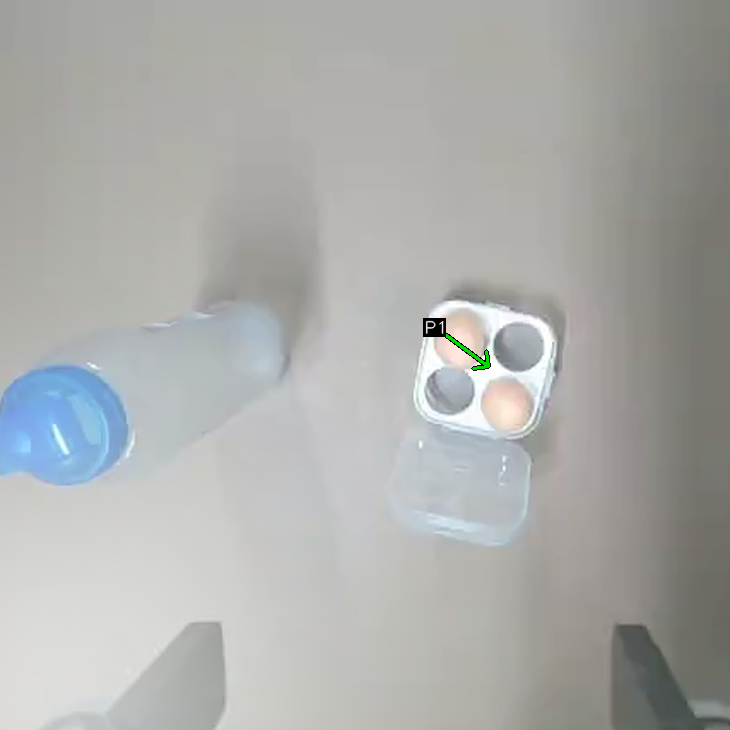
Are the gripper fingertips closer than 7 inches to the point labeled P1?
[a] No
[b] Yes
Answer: [a]
